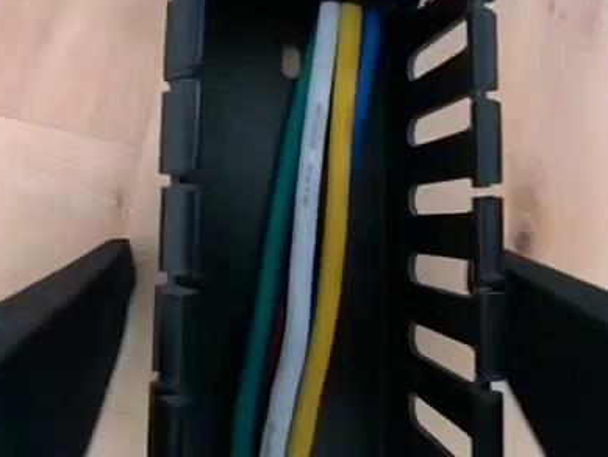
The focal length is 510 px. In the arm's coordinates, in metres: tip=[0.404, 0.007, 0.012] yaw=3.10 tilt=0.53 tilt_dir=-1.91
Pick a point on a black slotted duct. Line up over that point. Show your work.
Black slotted duct: at (380, 240)
Where the gripper would land: (305, 269)
Gap right in the image ≈ 0.018 m
Gap up in the image ≈ 0.007 m
Image right, in the arm's axes = (cos(yaw), sin(yaw)) = (cos(3.10), sin(3.10)) = (-0.999, 0.042)
Image up, in the arm's axes = (-sin(yaw), cos(yaw)) = (-0.042, -0.999)
Move = gap right × image right + gap up × image up = 0.018 × (-0.999, 0.042) + 0.007 × (-0.042, -0.999) = (-0.018, -0.006) m
Target = tip + move = (0.404, 0.007) + (-0.018, -0.006) = (0.386, 0.001) m
Distance to move = √((-0.018)² + (-0.006)²) = 0.019 m
Lined up already (within 0.02 m)? 0.019 < 0.02, so yes
